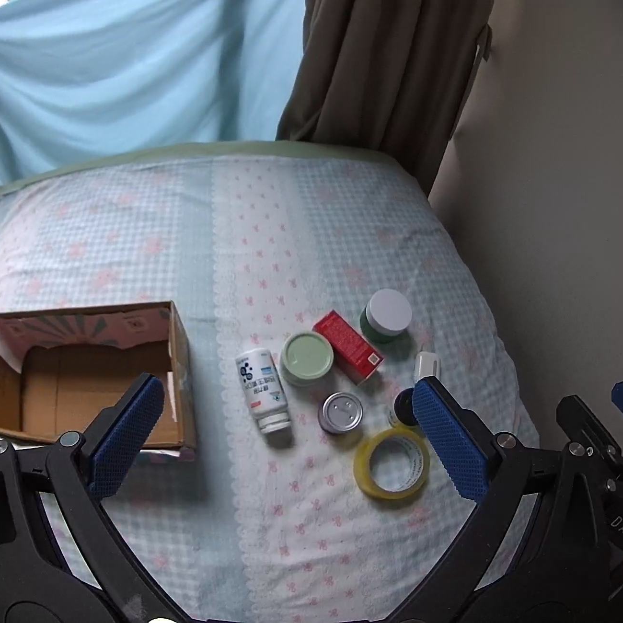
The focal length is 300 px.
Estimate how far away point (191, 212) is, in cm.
53.6
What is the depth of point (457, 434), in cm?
7.6
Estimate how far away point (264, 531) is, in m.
0.275
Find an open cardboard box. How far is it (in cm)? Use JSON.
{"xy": [84, 374], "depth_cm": 34.6}
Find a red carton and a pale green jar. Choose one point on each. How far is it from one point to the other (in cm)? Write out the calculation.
Red carton: at (350, 346), depth ≈ 38.9 cm
Pale green jar: at (307, 358), depth ≈ 37.4 cm
Difference in the image plane ≈ 5.9 cm
Depth difference = 38.9 - 37.4 = 1.5 cm
Straight-line distance = √(difference in the image plane² + depth difference²) = √(5.9² + 1.5²) = 6.1 cm
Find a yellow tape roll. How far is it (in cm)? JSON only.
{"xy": [391, 463], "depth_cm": 33.5}
